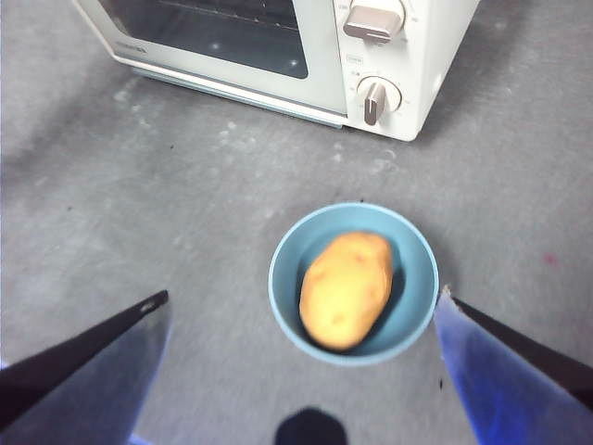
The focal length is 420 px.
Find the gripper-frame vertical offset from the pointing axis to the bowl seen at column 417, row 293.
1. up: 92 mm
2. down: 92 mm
2. down: 92 mm
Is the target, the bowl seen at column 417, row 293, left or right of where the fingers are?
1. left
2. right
2. right
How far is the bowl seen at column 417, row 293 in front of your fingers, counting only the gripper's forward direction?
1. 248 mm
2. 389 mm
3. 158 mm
3. 158 mm
